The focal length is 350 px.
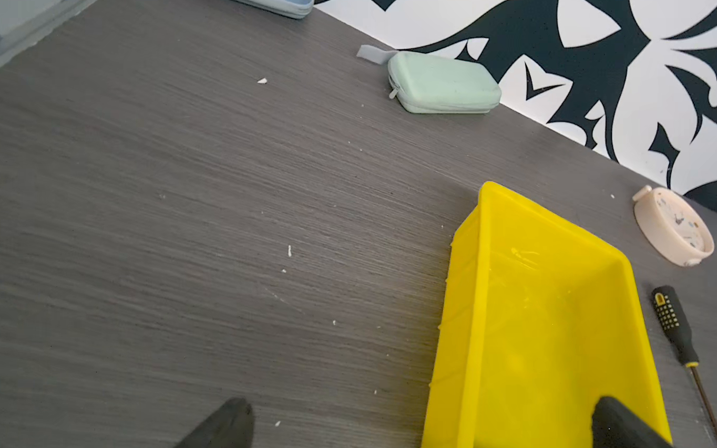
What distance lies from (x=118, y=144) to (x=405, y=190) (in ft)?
0.832

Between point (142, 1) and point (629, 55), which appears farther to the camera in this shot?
point (629, 55)

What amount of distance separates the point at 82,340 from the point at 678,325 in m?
0.580

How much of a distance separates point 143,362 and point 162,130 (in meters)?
0.185

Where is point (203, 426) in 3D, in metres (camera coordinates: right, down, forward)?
(-0.034, 0.042, 0.085)

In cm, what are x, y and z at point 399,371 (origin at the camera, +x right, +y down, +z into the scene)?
(3.5, 10.8, 27.5)

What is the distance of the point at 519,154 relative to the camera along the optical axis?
0.513 m

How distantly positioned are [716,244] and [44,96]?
98.4cm

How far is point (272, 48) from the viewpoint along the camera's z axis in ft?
1.460

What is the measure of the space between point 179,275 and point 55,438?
0.320 ft

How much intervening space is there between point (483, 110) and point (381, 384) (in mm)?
410

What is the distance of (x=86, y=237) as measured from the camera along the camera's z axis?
0.266 m

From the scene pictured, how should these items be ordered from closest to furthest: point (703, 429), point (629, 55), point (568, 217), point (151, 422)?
point (151, 422)
point (703, 429)
point (568, 217)
point (629, 55)

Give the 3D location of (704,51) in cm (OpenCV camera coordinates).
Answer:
(55.0, -25.8, 48.4)

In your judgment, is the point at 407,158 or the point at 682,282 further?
the point at 682,282

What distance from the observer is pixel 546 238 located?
33.7cm

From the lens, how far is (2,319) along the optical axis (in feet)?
0.753

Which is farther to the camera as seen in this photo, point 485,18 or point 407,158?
point 485,18

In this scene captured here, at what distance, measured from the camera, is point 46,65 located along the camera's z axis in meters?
0.332

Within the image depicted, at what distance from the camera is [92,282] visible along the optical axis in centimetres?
25.2

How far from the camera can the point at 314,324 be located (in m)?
0.277

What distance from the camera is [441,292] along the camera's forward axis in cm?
32.7

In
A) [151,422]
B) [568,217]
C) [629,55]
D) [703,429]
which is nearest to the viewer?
[151,422]
